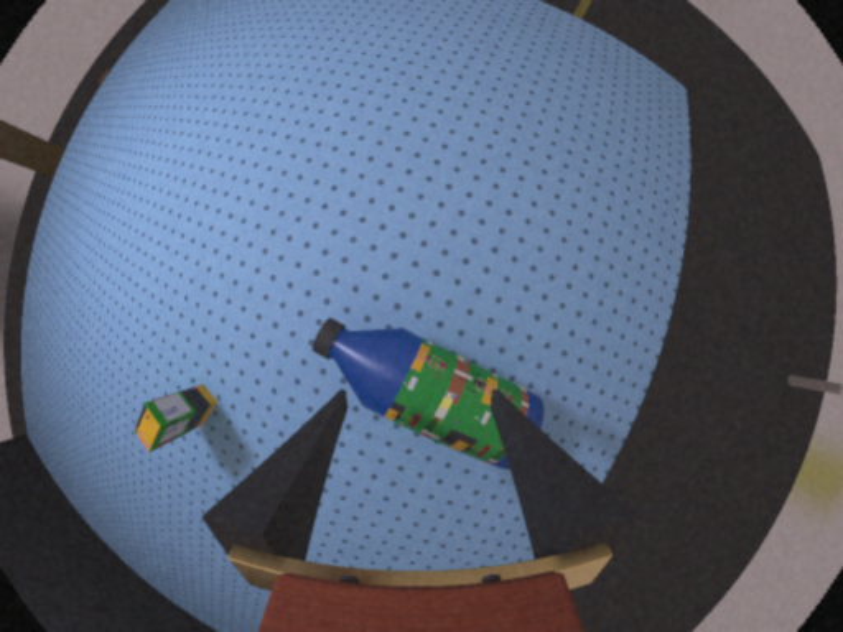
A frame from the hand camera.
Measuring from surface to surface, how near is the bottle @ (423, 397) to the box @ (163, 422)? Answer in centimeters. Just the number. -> 14.2
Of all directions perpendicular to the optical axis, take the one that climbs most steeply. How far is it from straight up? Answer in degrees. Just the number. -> 90
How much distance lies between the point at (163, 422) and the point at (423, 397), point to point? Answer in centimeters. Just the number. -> 21.8
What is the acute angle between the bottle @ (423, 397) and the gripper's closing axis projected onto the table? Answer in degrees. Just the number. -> 27
